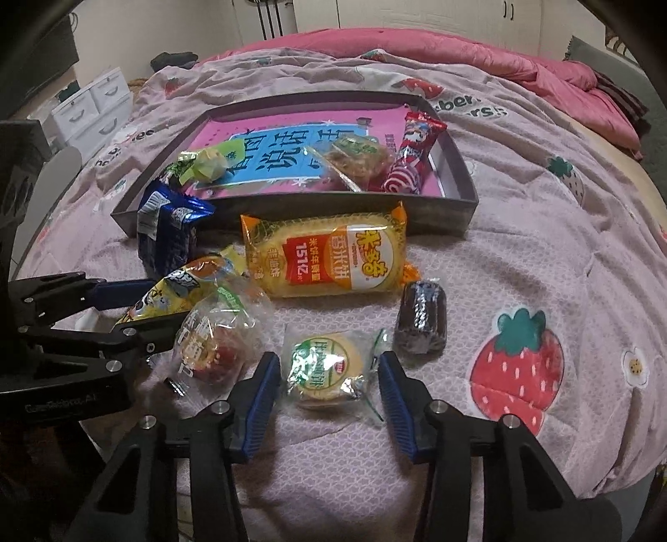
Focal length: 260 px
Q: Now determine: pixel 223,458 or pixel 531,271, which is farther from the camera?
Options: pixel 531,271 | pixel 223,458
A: pixel 531,271
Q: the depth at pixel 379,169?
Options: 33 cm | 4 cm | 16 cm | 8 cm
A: 16 cm
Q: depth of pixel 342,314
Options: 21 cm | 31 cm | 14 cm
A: 14 cm
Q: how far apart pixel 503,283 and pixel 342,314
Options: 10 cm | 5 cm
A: 10 cm
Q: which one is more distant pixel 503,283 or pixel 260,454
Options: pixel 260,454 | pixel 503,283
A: pixel 503,283
